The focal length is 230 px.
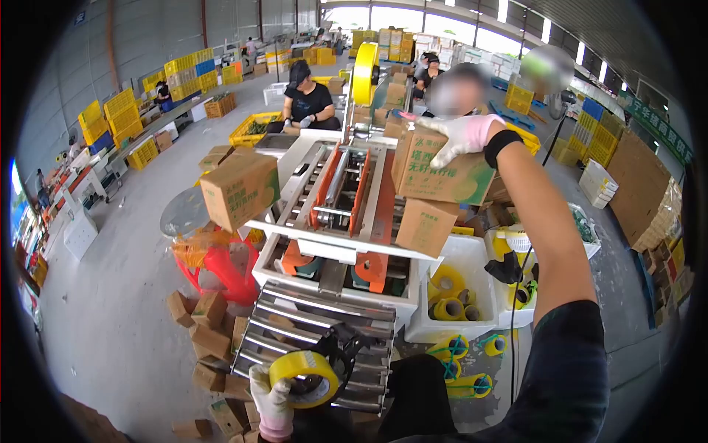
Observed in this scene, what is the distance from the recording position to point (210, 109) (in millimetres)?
3383

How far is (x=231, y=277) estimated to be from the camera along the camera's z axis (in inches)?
36.83

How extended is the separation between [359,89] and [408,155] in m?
0.341

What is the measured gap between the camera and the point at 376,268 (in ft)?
2.026

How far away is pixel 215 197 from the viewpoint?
0.426m

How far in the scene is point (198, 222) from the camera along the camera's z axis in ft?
2.405

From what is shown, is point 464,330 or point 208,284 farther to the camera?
point 208,284

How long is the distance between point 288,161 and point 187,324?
105.4 centimetres

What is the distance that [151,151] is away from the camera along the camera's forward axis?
251.1cm

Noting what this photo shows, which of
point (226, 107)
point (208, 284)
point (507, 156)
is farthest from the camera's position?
point (226, 107)

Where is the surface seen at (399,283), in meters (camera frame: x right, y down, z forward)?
(0.193, 0.311, 0.977)

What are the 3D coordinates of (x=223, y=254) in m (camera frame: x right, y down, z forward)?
(-0.604, 0.181, 0.885)

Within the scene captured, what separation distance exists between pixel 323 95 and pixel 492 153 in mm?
2126

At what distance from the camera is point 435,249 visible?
1.451 ft

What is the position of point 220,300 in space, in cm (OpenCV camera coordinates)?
(-69.8, 44.0, 93.8)

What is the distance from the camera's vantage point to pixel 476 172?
0.367 m

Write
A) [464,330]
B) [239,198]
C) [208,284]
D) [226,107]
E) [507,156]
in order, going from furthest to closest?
[226,107] > [208,284] > [464,330] > [239,198] > [507,156]

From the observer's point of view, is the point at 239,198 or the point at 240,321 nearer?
the point at 239,198

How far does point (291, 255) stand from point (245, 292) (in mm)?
618

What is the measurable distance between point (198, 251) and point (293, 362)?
79.3 cm

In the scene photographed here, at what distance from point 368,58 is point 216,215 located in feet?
1.911

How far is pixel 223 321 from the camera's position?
90.5 centimetres
